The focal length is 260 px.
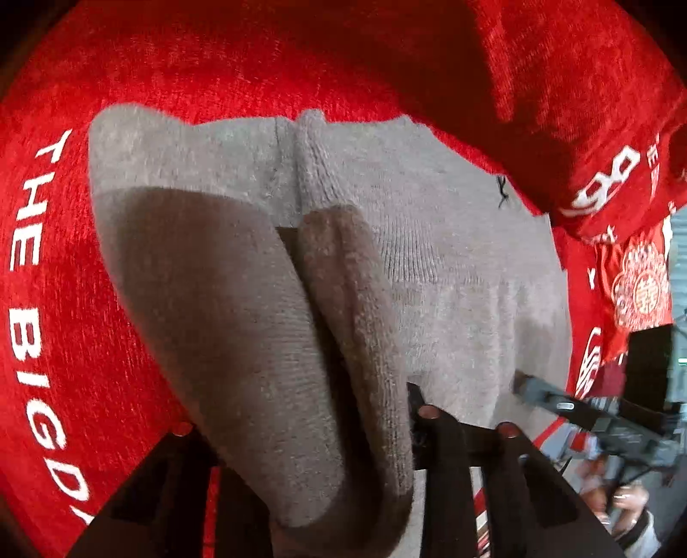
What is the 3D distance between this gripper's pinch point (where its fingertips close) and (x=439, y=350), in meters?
0.052

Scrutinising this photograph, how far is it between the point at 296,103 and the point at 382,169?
0.219 ft

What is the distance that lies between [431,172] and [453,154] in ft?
0.149

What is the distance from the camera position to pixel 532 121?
5.17 inches

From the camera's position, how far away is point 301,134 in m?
0.111

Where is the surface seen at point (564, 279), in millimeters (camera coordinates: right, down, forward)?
(298, -16, 267)

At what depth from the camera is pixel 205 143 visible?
3.63 inches

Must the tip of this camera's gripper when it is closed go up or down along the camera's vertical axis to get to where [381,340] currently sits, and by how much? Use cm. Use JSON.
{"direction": "up", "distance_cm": 2.1}

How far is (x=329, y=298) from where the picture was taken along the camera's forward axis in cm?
7.9

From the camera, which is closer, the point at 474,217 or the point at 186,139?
the point at 186,139

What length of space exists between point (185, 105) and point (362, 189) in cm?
11.2

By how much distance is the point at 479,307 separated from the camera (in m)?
0.158

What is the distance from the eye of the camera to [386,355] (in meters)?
0.073

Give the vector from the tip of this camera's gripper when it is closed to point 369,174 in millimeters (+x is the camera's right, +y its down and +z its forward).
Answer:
(13, -98, 1)

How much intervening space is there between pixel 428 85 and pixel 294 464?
200mm

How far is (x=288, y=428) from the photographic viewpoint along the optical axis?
0.205 ft

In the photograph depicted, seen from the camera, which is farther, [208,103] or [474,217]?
[474,217]

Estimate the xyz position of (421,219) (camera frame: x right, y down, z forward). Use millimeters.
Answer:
(44, -42, 146)

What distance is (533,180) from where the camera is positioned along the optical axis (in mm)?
221

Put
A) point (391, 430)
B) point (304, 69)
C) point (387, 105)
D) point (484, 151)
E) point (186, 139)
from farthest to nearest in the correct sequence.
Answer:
point (484, 151)
point (387, 105)
point (304, 69)
point (186, 139)
point (391, 430)

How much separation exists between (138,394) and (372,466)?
0.102 m

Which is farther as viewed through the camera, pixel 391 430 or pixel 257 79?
pixel 257 79

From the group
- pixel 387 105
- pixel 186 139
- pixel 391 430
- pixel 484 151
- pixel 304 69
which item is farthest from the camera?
pixel 484 151

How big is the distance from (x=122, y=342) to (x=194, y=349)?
0.202ft

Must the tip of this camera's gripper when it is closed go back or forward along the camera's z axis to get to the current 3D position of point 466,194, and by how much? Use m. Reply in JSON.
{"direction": "forward", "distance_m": 0.047}

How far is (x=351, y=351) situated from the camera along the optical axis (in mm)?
74

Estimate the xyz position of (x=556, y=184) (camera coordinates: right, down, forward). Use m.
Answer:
(0.240, -0.121, 0.209)
